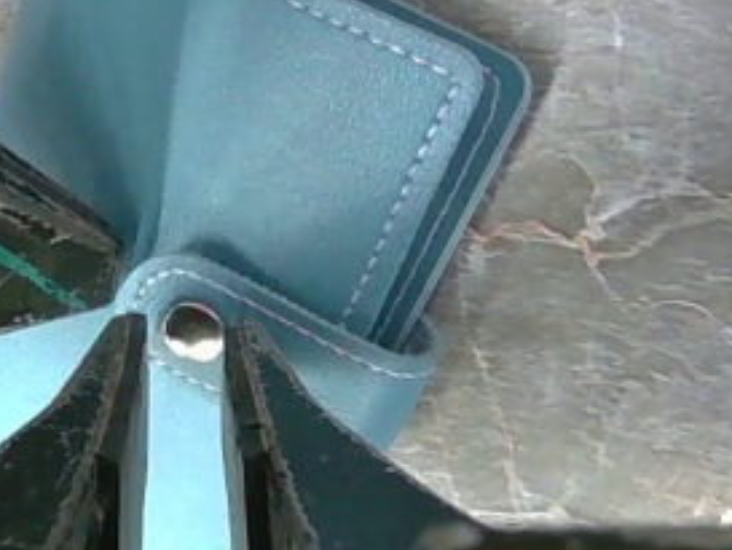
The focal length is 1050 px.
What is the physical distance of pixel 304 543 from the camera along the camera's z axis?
0.243 feet

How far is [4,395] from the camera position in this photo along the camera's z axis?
17.4 centimetres

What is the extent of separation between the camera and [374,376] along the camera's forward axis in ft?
0.494

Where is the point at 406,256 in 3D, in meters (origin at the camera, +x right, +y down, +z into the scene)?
(0.005, -0.003, 0.146)

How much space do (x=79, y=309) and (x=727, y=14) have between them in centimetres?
9.9

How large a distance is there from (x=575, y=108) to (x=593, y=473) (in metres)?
0.054

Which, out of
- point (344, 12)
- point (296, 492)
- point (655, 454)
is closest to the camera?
point (296, 492)

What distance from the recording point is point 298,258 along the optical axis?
14.9 cm

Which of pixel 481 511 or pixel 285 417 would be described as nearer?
pixel 285 417

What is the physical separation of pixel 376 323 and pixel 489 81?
0.119 ft

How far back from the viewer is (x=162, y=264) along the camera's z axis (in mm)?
155

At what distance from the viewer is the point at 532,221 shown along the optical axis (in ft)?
0.516

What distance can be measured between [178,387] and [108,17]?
0.058 m

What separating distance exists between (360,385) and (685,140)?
55 millimetres

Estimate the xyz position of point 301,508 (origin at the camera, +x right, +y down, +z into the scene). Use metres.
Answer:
(-0.005, 0.018, 0.083)

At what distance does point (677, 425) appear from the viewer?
0.521 ft

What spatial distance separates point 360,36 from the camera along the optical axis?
138 mm

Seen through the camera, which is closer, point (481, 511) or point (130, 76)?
point (130, 76)

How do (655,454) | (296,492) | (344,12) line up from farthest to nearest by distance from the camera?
(655,454) → (344,12) → (296,492)

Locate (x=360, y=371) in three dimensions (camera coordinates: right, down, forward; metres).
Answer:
(-0.001, 0.013, 0.151)

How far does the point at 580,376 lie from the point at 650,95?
42 millimetres

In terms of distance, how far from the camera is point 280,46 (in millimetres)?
142

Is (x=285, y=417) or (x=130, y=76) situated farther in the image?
(x=130, y=76)
